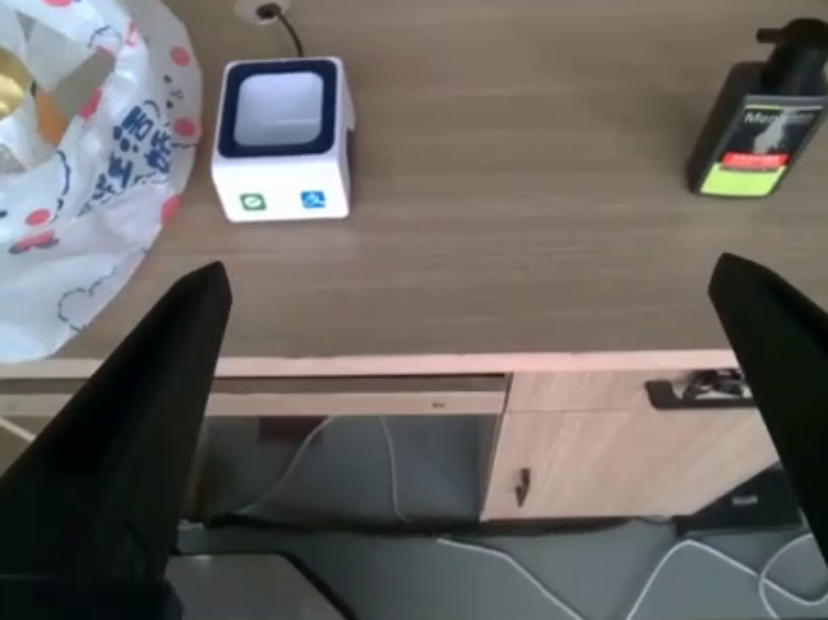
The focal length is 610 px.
Looking at the black bottle, how wide is it? Give it in inches. Leave out the unit.
2.7
Report the longest visible dimension of the black bottle. Give it in inches. Leave out the unit.
5.1
Let me check the distance from the black bottle to the scanner. Give it in inches. Leave out the unit.
12.9
